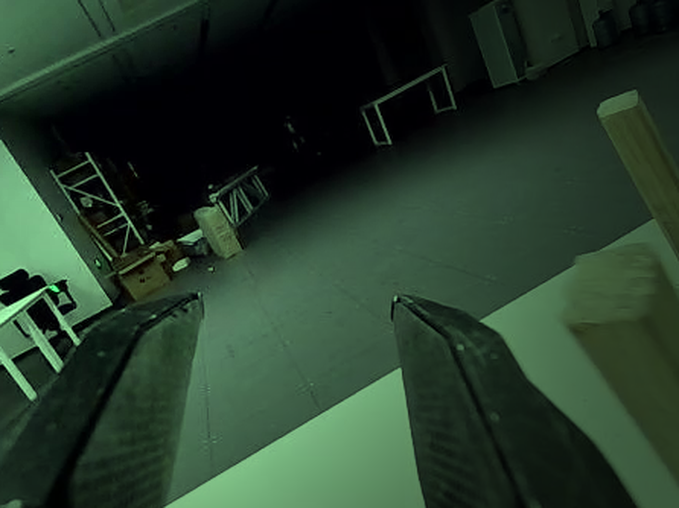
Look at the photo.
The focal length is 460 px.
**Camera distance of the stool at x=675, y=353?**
About 0.122 metres.

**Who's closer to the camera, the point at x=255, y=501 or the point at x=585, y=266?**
The point at x=585, y=266 is closer.

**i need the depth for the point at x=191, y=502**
0.475 metres.

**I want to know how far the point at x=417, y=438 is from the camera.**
Estimated at 0.085 metres.

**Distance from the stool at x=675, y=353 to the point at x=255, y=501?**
~0.424 metres

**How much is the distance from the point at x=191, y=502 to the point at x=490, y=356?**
About 0.513 metres.

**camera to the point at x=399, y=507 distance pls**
Maybe 0.372 metres.

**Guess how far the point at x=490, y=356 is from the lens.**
It's 0.070 metres away.

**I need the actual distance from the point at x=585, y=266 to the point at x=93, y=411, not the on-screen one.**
Roughly 0.136 metres in a straight line.

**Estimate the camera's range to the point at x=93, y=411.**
It's about 0.056 metres away.

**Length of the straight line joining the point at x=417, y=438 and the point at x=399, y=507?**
About 0.339 metres.

